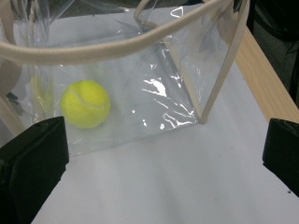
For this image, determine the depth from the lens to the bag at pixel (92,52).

roughly 4.1 inches

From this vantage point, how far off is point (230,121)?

roughly 13.6 inches

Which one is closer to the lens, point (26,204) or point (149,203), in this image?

point (26,204)

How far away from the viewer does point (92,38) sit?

roughly 14.8 inches

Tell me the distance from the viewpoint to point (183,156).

roughly 12.2 inches

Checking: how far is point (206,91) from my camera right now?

roughly 14.3 inches

